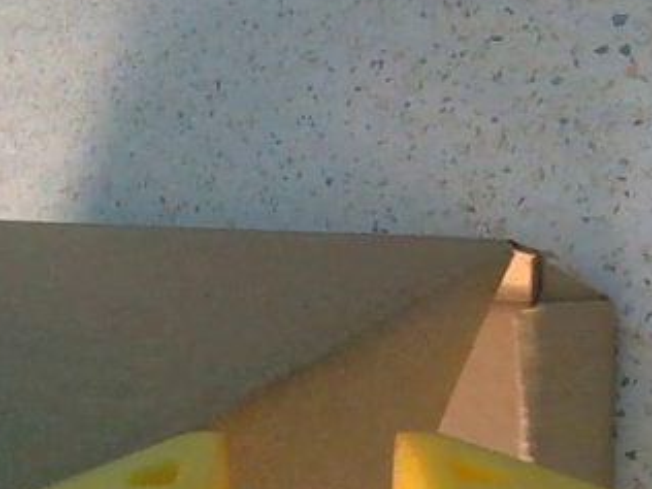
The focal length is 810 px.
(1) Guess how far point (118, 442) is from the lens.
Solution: 0.102 metres
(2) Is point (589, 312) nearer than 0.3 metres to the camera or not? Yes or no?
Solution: yes
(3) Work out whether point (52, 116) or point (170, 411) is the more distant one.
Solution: point (52, 116)
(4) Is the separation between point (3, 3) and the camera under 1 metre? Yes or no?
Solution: yes
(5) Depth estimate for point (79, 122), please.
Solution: 0.408 metres
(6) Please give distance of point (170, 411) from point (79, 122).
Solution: 0.328 metres
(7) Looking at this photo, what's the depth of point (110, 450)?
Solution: 0.100 metres
